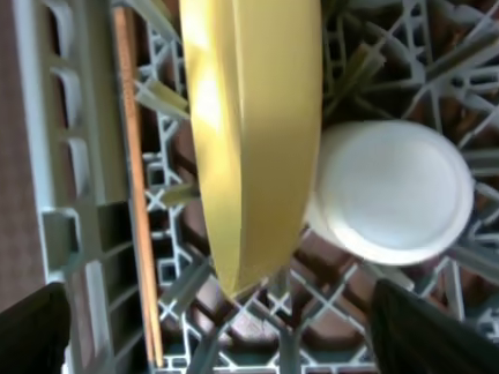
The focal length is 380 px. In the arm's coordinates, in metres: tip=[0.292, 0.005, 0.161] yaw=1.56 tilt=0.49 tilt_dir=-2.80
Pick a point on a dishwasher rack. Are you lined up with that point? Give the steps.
Dishwasher rack: pixel (67, 121)
Where the gripper would land: (224, 290)
Error right in the picture: about -0.103 m
Error up in the picture: about 0.070 m
Picture right, in the arm's axes = (cos(yaw), sin(yaw)) = (cos(1.56), sin(1.56)) = (0.011, 1.000)
Picture up, in the arm's axes = (-sin(yaw), cos(yaw)) = (-1.000, 0.011)
Move = error right * picture right + error up * picture up = -0.103 * (0.011, 1.000) + 0.070 * (-1.000, 0.011) = (-0.071, -0.102) m
Goal = tip + move = (0.292, 0.005) + (-0.071, -0.102) = (0.221, -0.097) m
Length of the move = sqrt((-0.071)^2 + (-0.102)^2) = 0.124 m
Lined up (within 0.02 m)? 0.124 >= 0.02, so no
